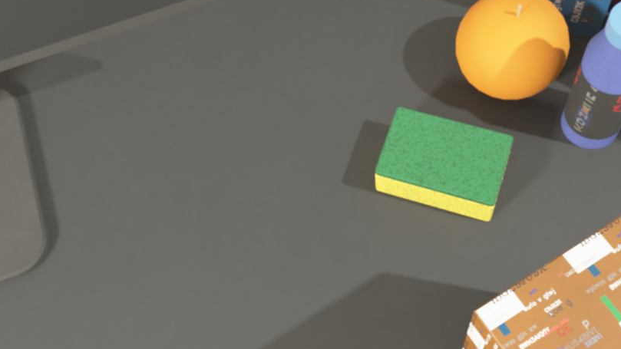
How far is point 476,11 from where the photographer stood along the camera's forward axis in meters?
0.626

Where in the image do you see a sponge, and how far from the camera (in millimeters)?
(443,162), 612 millimeters

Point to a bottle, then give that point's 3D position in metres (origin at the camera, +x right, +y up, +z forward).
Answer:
(606, 80), at (0.192, 0.061, 0.560)

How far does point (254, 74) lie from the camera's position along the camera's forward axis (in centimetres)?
69.7

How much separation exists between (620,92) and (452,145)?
118 millimetres

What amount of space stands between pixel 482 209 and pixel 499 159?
3.8 cm

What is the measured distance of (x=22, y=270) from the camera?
632 millimetres

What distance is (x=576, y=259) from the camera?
0.440 m

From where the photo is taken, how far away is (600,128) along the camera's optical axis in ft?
2.014

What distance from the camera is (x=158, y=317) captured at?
61.7 centimetres

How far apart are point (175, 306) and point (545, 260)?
10.46 inches

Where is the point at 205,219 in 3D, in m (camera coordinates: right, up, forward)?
(-0.079, -0.034, 0.646)

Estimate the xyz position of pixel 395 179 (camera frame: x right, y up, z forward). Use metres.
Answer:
(0.061, -0.004, 0.614)

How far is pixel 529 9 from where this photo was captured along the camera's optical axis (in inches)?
24.06

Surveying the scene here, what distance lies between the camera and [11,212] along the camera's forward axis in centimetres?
65.2
